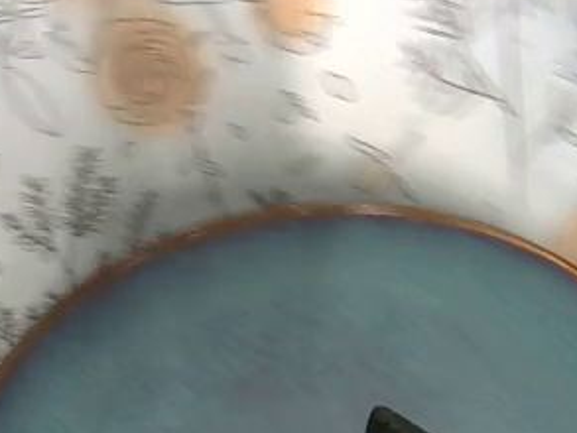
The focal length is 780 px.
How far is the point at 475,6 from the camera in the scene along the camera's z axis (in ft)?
0.667

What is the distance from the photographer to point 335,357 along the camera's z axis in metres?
0.222

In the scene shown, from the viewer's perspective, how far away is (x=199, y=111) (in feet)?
0.667

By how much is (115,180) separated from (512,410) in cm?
13.0

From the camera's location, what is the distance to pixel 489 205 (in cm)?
22.2

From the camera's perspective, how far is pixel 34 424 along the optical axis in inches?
8.26

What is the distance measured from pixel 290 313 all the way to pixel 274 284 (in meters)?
0.010

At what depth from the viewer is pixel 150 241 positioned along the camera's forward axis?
0.700ft

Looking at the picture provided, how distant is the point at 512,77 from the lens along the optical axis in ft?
0.691

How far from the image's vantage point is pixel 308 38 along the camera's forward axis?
0.201 meters

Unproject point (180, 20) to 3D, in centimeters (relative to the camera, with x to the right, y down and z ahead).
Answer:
(-2.7, -4.8, 19.6)

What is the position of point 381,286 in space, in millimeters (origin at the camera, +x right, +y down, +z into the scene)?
(24, 19, 214)

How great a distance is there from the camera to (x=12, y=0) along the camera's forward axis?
189 millimetres

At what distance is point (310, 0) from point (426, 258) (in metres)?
0.071

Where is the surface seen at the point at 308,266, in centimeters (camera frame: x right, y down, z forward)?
(0.5, 1.4, 21.1)

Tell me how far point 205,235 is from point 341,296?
4.1cm

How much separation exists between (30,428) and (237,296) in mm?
71

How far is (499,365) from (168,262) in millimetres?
96
